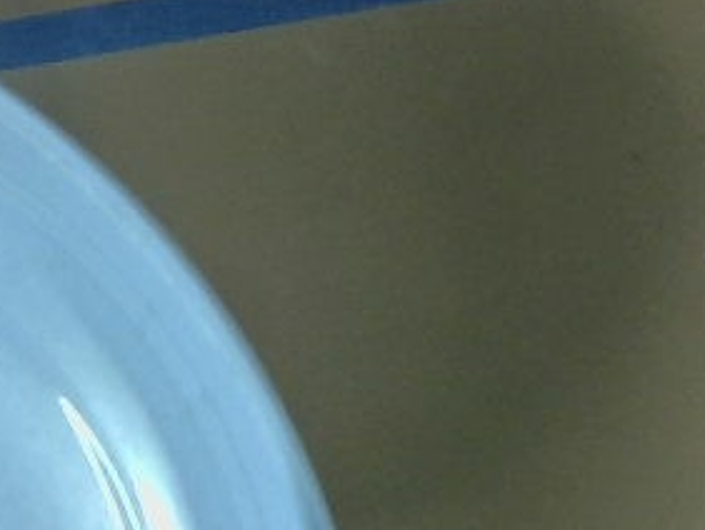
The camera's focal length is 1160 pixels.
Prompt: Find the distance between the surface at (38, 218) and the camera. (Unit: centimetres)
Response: About 16.5 cm.

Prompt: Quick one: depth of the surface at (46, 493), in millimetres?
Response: About 176 mm.

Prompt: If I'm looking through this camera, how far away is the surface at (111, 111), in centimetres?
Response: About 24.3 cm.

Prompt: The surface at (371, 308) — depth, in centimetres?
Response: About 24.7 cm.

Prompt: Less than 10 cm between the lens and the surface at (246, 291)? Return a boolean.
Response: False

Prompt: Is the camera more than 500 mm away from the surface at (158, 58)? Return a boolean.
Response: False

